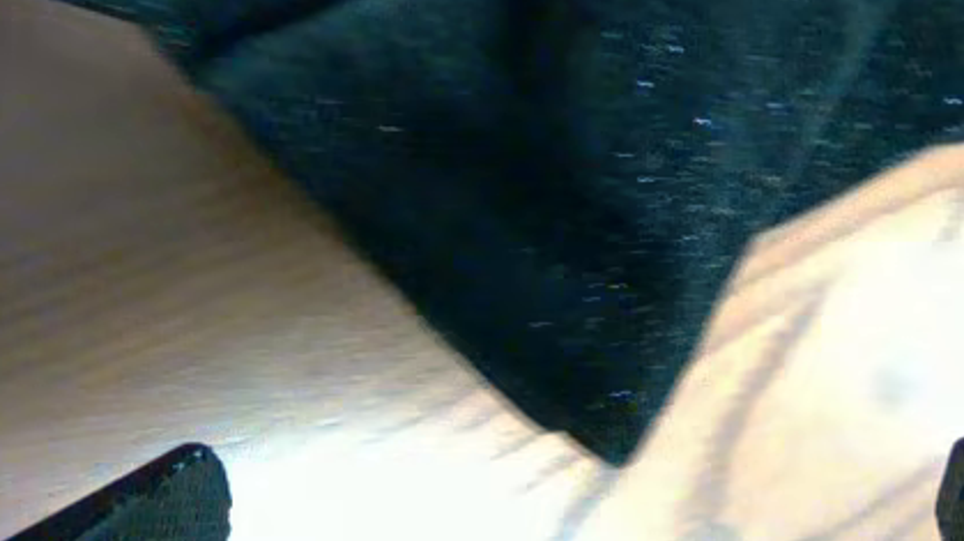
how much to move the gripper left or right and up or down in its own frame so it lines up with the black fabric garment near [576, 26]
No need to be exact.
2 millimeters to the right / 33 millimeters up
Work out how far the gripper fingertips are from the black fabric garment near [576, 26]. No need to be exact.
120 millimeters
